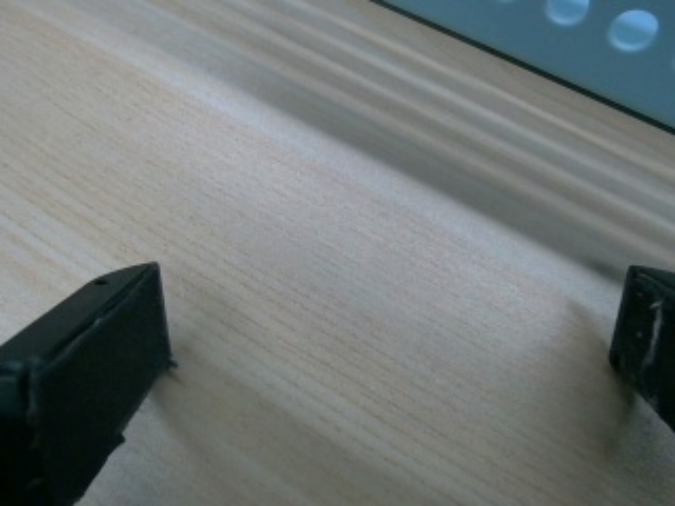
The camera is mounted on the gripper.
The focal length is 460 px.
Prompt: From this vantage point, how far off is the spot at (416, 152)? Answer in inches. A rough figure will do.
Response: 4 in.

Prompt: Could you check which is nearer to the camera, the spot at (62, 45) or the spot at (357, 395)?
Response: The spot at (357, 395).

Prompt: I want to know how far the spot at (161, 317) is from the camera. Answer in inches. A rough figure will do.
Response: 3 in.

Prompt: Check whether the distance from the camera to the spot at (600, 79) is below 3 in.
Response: No.

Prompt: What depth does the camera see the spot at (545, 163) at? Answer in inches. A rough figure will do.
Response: 4 in.

